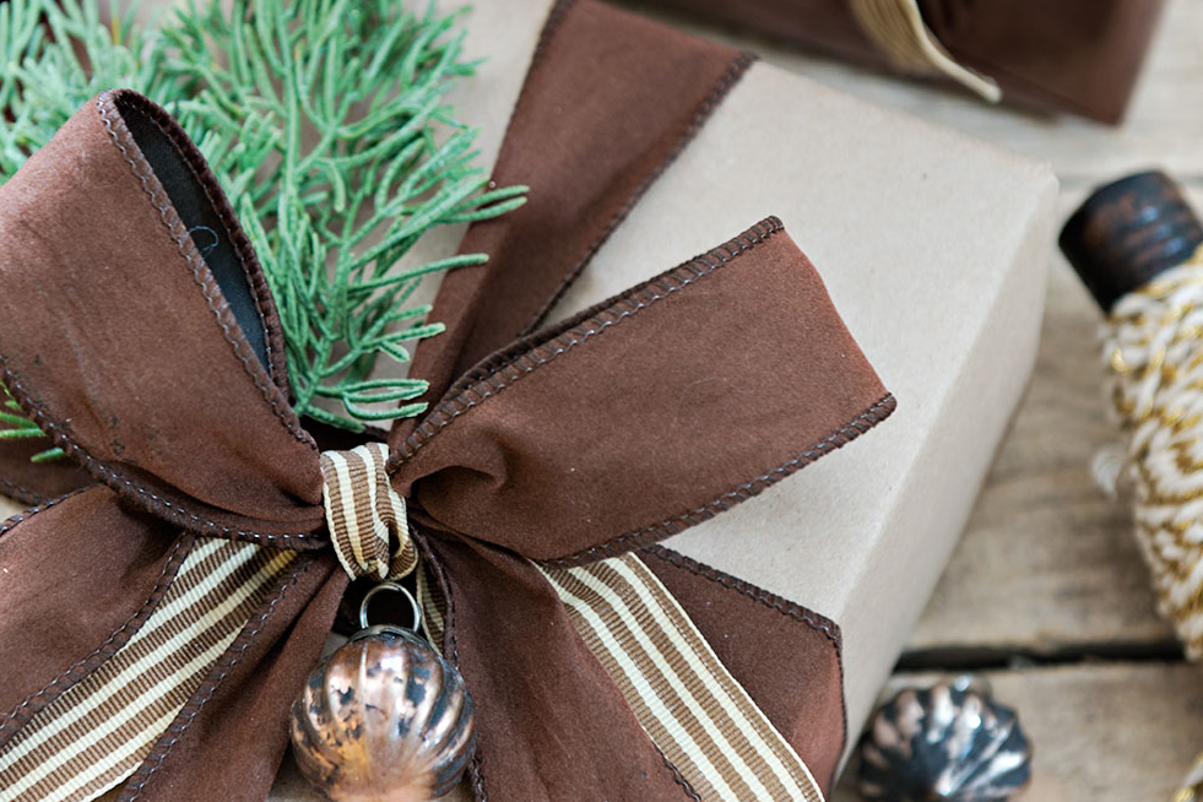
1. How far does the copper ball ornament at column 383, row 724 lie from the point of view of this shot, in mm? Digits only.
479
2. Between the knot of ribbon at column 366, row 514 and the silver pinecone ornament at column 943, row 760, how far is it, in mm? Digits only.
124
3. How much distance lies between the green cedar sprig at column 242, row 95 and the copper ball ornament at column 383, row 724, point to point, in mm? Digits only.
124
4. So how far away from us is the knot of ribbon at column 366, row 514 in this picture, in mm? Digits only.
496
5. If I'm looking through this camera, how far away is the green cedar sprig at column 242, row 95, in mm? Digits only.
550
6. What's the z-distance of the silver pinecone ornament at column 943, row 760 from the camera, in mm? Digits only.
551
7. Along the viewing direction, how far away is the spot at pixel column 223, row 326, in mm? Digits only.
492
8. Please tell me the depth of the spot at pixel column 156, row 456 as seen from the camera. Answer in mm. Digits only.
493
